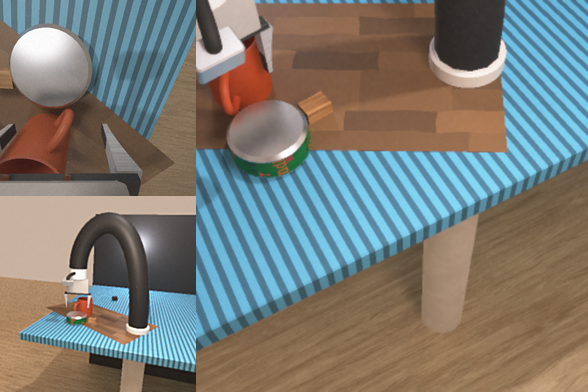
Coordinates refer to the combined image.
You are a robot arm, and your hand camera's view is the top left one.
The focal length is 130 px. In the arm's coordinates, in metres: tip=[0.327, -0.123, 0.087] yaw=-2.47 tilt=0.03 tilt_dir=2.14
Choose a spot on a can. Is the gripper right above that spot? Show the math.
Can: at (50, 66)
Going straight down, the gripper lands at: (61, 117)
Gap right in the picture ≈ -0.006 m
Gap up in the picture ≈ 0.062 m
Picture right, in the arm's axes = (cos(yaw), sin(yaw)) = (cos(-2.47), sin(-2.47)) = (-0.783, -0.622)
Picture up, in the arm's axes = (-sin(yaw), cos(yaw)) = (0.622, -0.783)
Move = gap right × picture right + gap up × picture up = -0.006 × (-0.783, -0.622) + 0.062 × (0.622, -0.783) = (0.043, -0.045) m
Goal = tip + move = (0.327, -0.123) + (0.043, -0.045) = (0.370, -0.168) m
Distance to move = √(0.043² + (-0.045)²) = 0.062 m
Lined up (within 0.02 m)? 0.062 ≥ 0.02, so no
